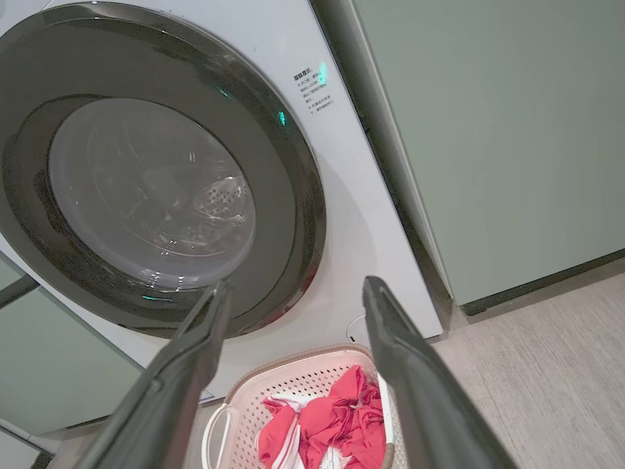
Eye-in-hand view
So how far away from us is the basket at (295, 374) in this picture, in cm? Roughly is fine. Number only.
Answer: 59
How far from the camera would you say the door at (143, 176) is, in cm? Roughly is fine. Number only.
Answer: 46
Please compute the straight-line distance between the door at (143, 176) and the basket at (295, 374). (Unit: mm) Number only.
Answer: 426
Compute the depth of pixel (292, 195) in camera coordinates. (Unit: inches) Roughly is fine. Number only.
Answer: 16
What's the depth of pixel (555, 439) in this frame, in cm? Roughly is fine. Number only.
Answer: 45
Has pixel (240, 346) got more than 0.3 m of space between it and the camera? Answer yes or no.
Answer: yes
